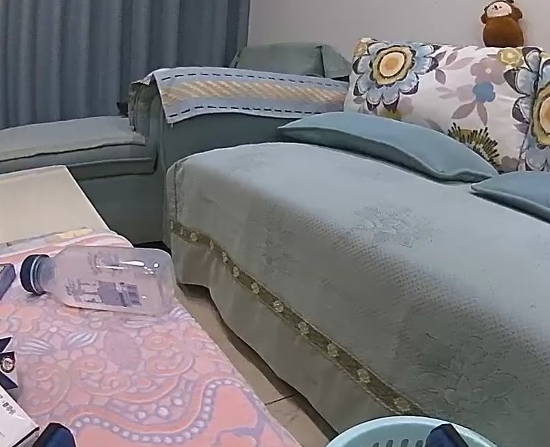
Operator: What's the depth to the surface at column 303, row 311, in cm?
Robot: About 74.7 cm from the camera.
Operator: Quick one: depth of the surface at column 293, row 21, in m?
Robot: Approximately 2.140 m.
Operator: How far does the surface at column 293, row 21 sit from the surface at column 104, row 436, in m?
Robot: Roughly 2.286 m in a straight line.
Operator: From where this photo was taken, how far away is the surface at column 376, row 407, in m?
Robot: Roughly 0.605 m from the viewpoint.
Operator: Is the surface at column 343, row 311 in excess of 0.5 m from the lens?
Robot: Yes
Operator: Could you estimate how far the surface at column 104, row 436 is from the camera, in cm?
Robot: 22.6 cm from the camera.
